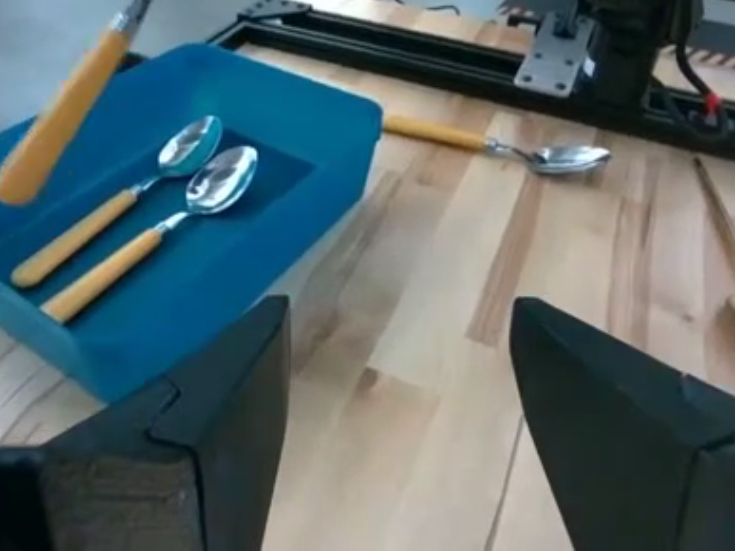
Relative to the jaws, the side-to-side position of the orange-handled spoon near (69,107) is fourteen centimetres to the left.
The blue tray near (114,341) lies roughly twenty centimetres from the fingertips.
The approach-axis offset between the TCP and the orange-handled spoon near (69,107) is nineteen centimetres.
